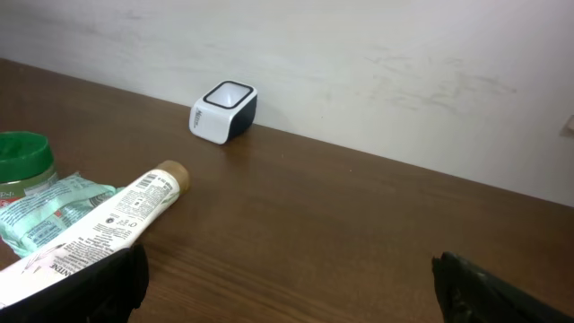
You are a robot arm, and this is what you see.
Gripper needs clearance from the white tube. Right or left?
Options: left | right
right
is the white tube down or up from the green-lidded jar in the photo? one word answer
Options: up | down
down
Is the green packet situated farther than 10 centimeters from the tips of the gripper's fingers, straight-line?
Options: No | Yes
Yes
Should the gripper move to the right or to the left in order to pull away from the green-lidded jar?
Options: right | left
right
